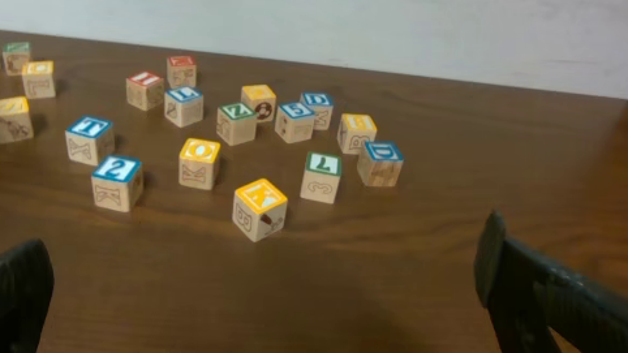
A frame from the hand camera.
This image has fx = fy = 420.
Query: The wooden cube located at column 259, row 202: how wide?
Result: Roughly 45 mm.
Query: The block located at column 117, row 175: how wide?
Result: Roughly 36 mm.
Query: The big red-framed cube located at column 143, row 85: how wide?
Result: Roughly 39 mm.
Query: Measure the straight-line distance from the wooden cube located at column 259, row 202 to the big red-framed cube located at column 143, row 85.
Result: Roughly 209 mm.
